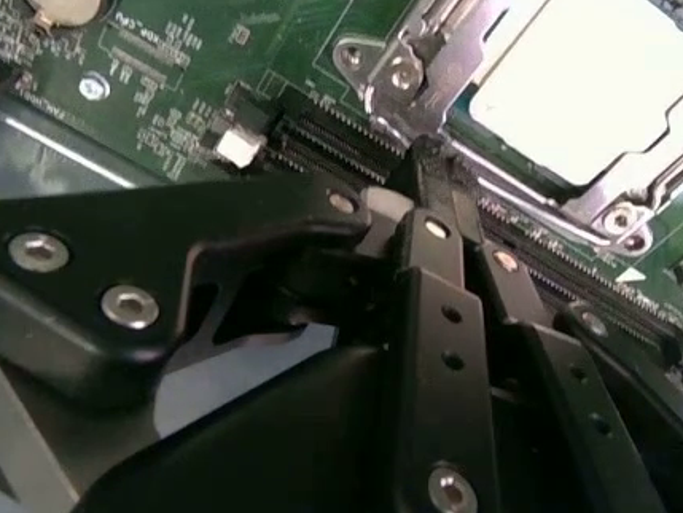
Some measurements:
(1) For my depth test, please say which of the spot at pixel (255,185) and the green motherboard at (215,32) is the farther object.
Solution: the green motherboard at (215,32)
(2) does the camera sit more than 400 millimetres from the spot at pixel (634,298)
Solution: no
(3) Is it the spot at pixel (577,260) or the spot at pixel (336,413) that's farther from the camera?
Solution: the spot at pixel (577,260)
(4) Is it the case that the spot at pixel (616,383) is closer to the camera than the spot at pixel (300,405)?
Solution: no
